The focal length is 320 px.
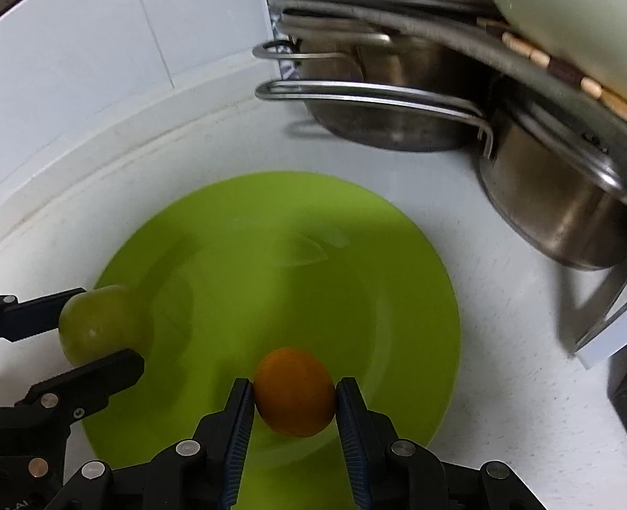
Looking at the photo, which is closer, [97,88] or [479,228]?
[479,228]

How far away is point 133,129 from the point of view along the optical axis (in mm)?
313

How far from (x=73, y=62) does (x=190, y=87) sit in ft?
0.473

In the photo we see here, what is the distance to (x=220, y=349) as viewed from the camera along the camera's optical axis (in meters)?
0.164

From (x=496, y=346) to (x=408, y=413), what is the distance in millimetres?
70

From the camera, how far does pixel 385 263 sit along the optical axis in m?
0.179

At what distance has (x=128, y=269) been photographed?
0.632 feet

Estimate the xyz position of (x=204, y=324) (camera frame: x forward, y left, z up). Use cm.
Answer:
(17.5, 6.3, -3.9)

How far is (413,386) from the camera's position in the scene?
0.437ft

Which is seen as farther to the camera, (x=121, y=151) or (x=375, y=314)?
(x=121, y=151)

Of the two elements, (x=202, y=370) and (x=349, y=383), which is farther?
(x=202, y=370)

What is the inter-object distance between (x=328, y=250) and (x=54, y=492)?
0.183 m

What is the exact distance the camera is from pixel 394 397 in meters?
0.133

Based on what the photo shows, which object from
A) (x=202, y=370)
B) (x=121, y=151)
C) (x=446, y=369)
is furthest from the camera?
(x=121, y=151)

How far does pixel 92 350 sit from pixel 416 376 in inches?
5.89

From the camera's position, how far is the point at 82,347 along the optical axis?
0.114 meters

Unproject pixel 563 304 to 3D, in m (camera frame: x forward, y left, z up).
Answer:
(0.165, -0.166, -0.025)

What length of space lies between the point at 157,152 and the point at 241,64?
0.468 feet

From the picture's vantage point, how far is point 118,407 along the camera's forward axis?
13.7 centimetres

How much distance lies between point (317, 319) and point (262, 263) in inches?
2.05

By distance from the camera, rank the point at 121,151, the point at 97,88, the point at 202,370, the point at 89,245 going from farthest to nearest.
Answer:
the point at 121,151
the point at 97,88
the point at 89,245
the point at 202,370

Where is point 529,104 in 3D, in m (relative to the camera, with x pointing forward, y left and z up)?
(0.149, -0.130, 0.096)

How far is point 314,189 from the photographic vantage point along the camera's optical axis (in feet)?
0.706
